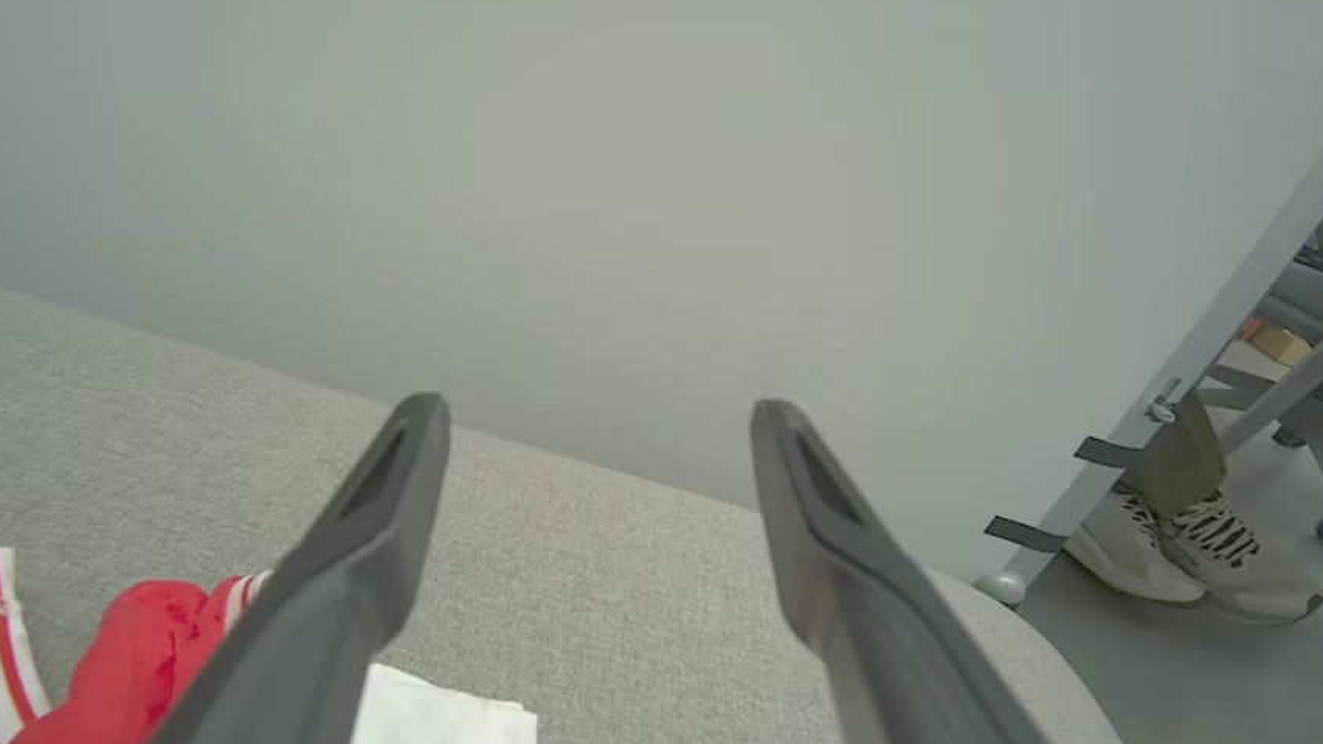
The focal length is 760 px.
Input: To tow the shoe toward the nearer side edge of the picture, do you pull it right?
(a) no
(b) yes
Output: b
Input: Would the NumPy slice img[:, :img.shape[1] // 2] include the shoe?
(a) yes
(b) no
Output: b
